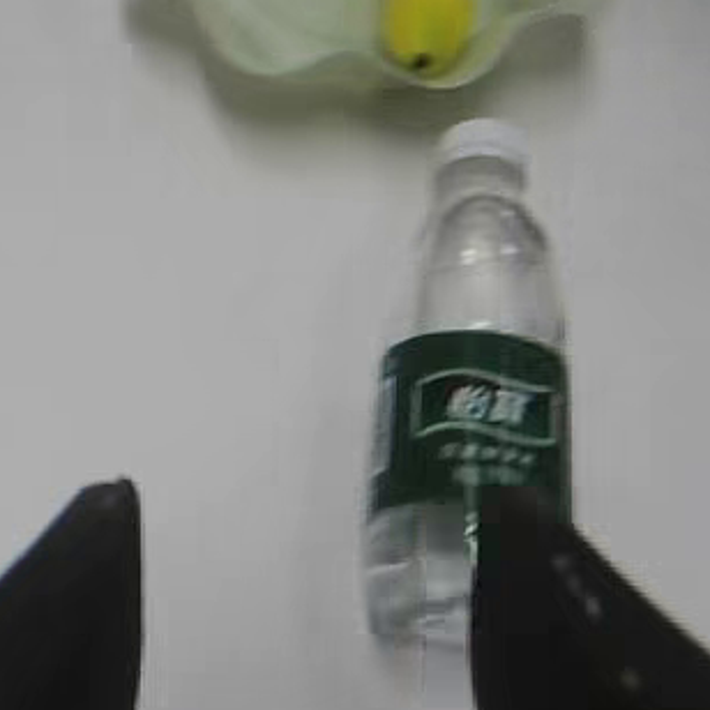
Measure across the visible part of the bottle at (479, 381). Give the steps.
Actual size ≈ 17.8 cm
Endpoints: (455, 643), (503, 122)
Apparent size = √((503 - 455)² + (643 - 122)²) = 523 px
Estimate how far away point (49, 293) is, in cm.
39.3
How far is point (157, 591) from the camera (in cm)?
34.3
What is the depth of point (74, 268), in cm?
39.9
